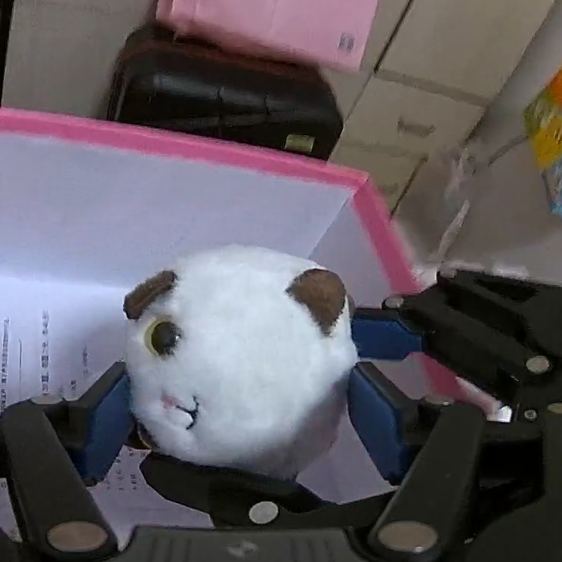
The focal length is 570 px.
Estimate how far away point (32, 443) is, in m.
0.085
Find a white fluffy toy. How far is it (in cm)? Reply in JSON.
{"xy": [242, 353], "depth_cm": 13.9}
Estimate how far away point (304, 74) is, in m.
0.903
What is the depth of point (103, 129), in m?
0.241
